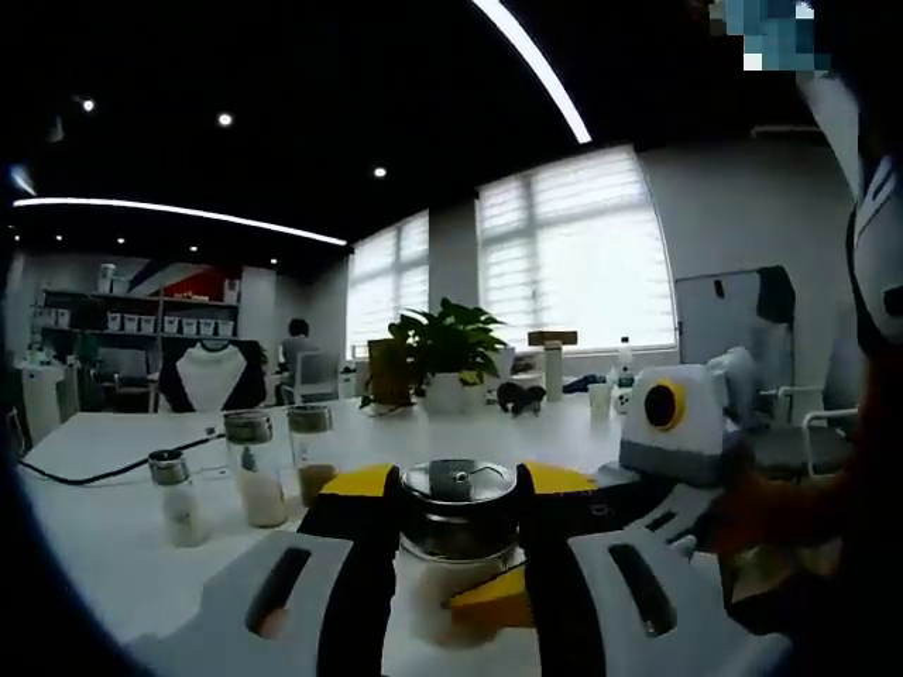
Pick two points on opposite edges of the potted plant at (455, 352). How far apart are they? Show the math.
Actual span ≈ 30.7 cm
Opposite edges: (439, 313), (477, 401)
Span in the image = √((477 - 439)² + (401 - 313)²) = 96 px
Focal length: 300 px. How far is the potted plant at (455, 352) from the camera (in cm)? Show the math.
Distance from the camera = focal length · actual span / span in the image = 300 · 30.7 / 96 = 95.9 cm
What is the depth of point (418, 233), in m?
3.374
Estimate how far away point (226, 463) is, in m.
0.347
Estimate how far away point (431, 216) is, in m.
3.231
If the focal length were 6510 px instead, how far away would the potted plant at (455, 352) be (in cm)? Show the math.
Distance from the camera = focal length · actual span / span in the image = 6510 · 30.7 / 96 = 2081.8 cm
